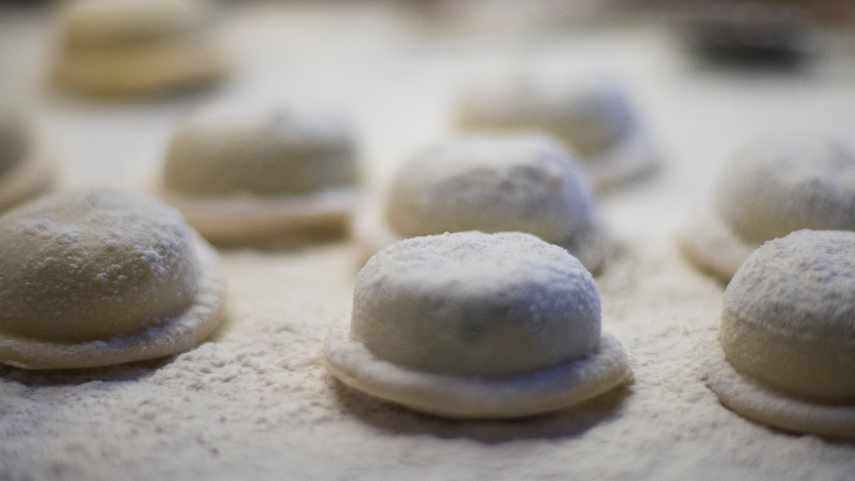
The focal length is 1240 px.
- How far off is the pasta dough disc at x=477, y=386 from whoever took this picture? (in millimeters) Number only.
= 211
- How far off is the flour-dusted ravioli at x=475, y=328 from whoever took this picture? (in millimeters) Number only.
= 211
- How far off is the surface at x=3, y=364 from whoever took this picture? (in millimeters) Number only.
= 232
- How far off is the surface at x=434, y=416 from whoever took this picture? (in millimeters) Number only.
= 216
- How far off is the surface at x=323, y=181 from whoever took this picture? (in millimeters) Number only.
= 289
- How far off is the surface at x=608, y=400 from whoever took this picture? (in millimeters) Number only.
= 221
